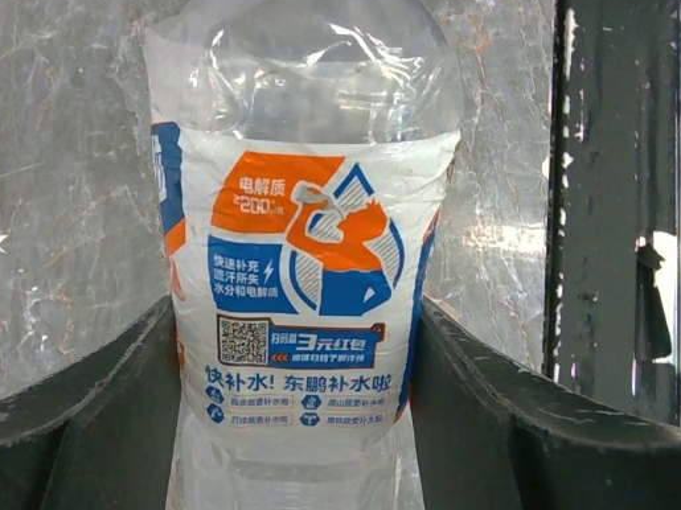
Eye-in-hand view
What's farther from the viewpoint: the spot at pixel (319,246) or the spot at pixel (440,0)?

The spot at pixel (440,0) is the more distant one.

depth from camera for the spot at pixel (615,249)

Roughly 31.6 cm from the viewpoint.

What's the distance to the spot at pixel (283,155) from the camera position?

9.5 cm.

Which is closer to the camera if you compare the spot at pixel (148,245) and the spot at pixel (228,31)?

The spot at pixel (228,31) is nearer.

distance from camera to the spot at pixel (275,132)?

Looks like 9.6 cm.

Taking depth into account, what's the distance between the spot at pixel (283,155) and the spot at pixel (148,245)?

Around 26.7 cm, point to point.

